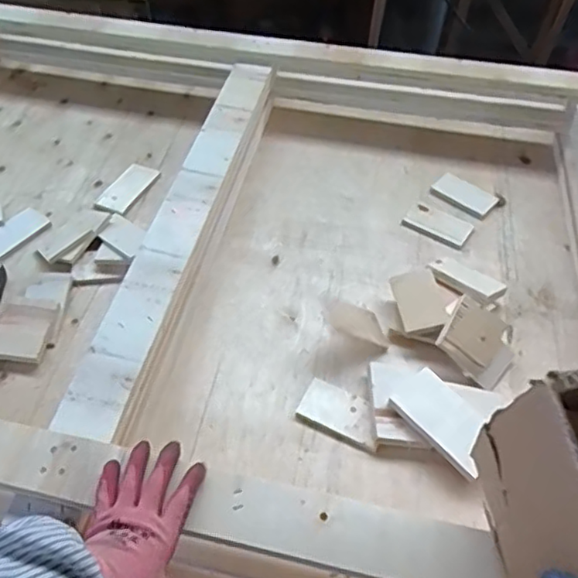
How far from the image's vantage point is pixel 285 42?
3.919ft

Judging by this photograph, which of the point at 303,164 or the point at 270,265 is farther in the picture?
the point at 303,164

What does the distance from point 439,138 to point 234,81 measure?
1.385 feet

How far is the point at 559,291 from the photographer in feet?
3.080

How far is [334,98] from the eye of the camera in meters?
1.244

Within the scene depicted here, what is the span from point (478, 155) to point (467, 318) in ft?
1.585

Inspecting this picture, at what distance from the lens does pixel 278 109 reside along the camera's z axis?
4.173 feet

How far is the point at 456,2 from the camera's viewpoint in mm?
2320

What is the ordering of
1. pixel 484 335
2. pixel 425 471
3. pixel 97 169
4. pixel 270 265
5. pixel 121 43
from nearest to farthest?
pixel 425 471 < pixel 484 335 < pixel 270 265 < pixel 97 169 < pixel 121 43

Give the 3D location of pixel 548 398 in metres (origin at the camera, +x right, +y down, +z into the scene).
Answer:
(0.181, 0.077, 0.440)

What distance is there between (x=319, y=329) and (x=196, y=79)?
2.422ft

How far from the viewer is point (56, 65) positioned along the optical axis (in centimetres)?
143.3

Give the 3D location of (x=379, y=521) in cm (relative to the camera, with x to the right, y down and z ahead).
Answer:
(8.2, 21.2, 56.7)

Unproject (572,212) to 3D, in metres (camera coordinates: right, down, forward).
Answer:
(0.471, -0.128, 1.039)

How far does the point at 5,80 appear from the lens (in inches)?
56.87

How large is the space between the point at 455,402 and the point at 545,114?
671 millimetres

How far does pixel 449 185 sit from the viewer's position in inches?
42.67

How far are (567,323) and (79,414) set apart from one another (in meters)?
0.679

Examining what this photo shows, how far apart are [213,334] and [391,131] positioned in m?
0.626

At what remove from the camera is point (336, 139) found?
3.975ft

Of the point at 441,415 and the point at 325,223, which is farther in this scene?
the point at 325,223

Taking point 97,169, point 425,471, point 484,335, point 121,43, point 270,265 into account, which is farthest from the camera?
point 121,43

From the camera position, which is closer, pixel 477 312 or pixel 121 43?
pixel 477 312
